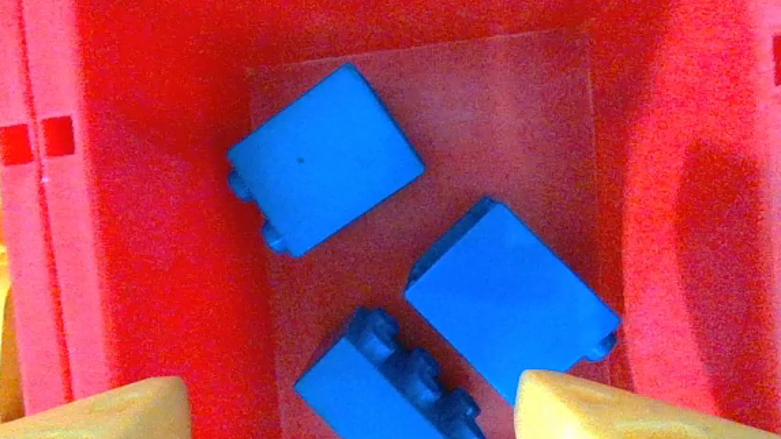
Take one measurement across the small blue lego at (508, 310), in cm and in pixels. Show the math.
Real size ~ 3.1 cm
Edge pixels: (463, 356), (560, 259)
Size in the image = sqrt((560 - 463)**2 + (356 - 259)**2) = 137 px
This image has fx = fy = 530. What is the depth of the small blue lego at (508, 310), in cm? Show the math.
Depth = focal length * real size / size in the image = 530 * 3.1 / 137 = 12.0 cm
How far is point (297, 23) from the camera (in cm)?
12.1
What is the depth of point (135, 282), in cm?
9.8
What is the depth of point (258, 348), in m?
0.153
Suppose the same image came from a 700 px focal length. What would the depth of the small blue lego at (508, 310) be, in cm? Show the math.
Depth = focal length * real size / size in the image = 700 * 3.1 / 137 = 15.8 cm
